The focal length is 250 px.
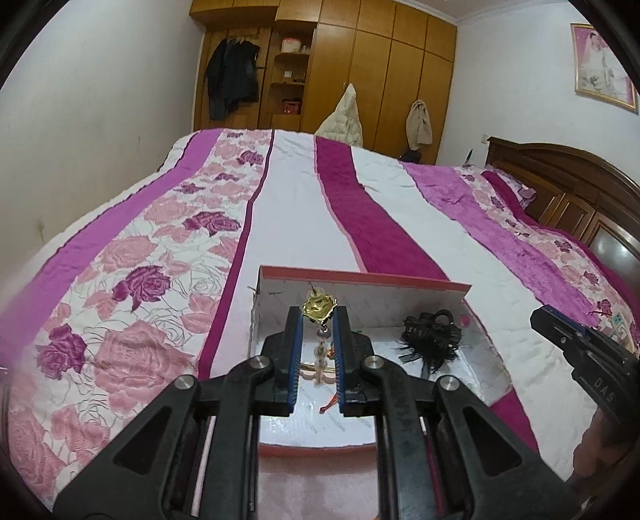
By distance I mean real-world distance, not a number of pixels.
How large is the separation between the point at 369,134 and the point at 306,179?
1.87 m

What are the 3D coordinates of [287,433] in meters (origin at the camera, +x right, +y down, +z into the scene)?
(-0.025, 0.157, 0.173)

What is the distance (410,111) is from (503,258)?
7.474 feet

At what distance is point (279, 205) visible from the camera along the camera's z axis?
2.000ft

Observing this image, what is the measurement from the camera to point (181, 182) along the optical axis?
2.202 feet

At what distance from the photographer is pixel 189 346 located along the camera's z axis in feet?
0.73

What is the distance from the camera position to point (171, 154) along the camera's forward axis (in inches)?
34.97

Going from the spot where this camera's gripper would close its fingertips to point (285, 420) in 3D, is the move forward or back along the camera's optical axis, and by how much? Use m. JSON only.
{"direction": "forward", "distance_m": 0.053}

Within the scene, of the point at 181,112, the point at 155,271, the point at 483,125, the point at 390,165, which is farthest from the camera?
the point at 181,112

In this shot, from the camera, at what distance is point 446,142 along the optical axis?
225.8 cm

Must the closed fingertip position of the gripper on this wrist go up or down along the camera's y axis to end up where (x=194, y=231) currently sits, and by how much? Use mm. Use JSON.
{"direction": "up", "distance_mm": 78}

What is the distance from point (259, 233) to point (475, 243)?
59.9cm

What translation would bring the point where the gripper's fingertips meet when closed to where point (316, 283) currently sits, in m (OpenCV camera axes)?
(0.001, -0.005, 0.125)

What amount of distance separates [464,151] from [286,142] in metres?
1.93

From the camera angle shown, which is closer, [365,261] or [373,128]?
[365,261]

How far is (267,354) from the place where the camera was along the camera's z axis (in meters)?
0.09

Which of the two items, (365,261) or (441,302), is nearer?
(441,302)

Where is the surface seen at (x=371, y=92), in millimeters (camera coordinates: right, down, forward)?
(567, -1661, 2069)

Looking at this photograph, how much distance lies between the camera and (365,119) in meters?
2.23

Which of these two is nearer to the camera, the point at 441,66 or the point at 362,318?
the point at 362,318

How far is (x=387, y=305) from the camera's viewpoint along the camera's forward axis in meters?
0.29

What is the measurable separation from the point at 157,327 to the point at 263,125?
9.527 feet

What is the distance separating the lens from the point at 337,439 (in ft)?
0.57

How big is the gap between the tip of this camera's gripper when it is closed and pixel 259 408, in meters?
0.07

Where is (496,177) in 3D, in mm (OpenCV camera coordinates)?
(1208, -516, 1261)

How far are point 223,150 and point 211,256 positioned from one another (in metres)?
0.75

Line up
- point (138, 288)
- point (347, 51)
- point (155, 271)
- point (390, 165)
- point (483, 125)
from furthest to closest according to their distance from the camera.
point (347, 51), point (483, 125), point (390, 165), point (155, 271), point (138, 288)
